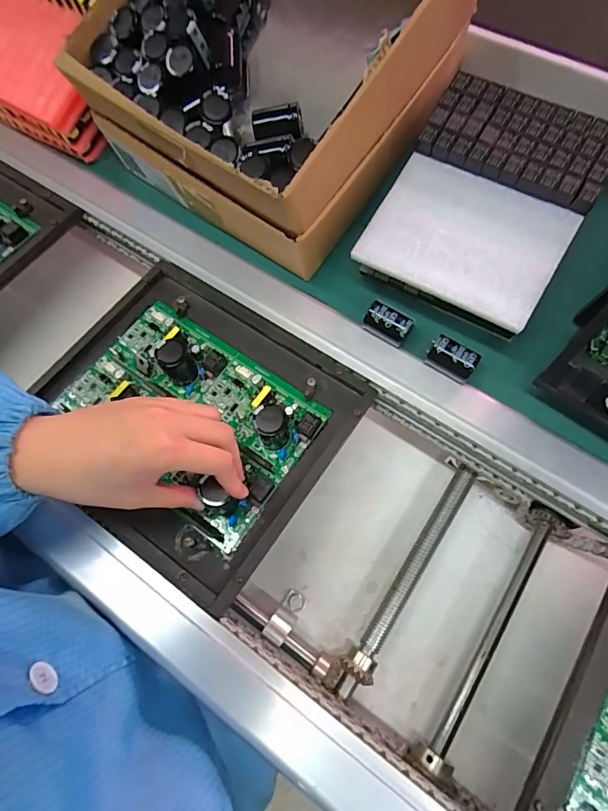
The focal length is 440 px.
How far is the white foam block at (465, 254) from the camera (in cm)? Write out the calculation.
Opposite edges: (381, 202), (551, 279)
Real span ≈ 16.0 cm
Apparent span = √((551 − 381)² + (279 − 202)²) = 187 px
Distance from the camera = focal length × real span / apparent span = 440 × 16.0 / 187 = 37.6 cm
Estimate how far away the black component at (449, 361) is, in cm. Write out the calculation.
Opposite edges: (430, 345), (474, 370)
Real span ≈ 4.6 cm
Apparent span = √((474 − 430)² + (370 − 345)²) = 51 px
Distance from the camera = focal length × real span / apparent span = 440 × 4.6 / 51 = 39.7 cm
